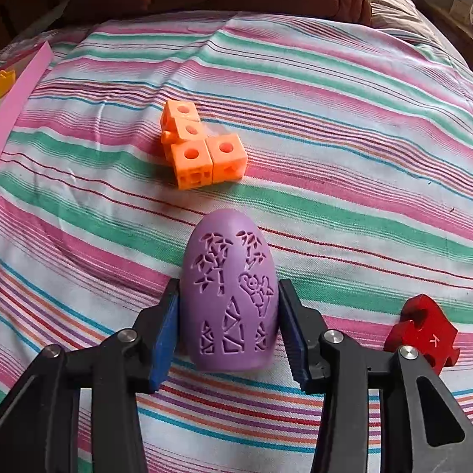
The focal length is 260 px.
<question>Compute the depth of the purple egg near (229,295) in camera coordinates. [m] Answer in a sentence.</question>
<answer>In this image, the depth of the purple egg near (229,295) is roughly 0.097m.</answer>
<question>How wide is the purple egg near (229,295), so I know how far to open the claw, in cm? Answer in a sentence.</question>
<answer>The purple egg near (229,295) is approximately 4.0cm in width.</answer>
